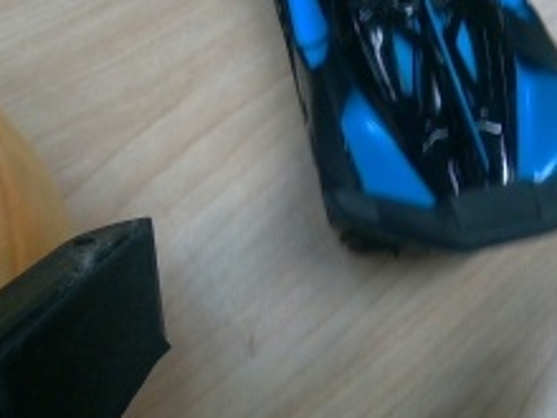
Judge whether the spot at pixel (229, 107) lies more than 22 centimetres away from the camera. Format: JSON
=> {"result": false}
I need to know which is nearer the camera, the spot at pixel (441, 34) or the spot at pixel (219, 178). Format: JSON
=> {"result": "spot at pixel (441, 34)"}
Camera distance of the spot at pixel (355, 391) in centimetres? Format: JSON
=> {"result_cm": 12.6}
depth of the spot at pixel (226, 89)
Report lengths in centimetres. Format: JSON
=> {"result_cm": 16.5}
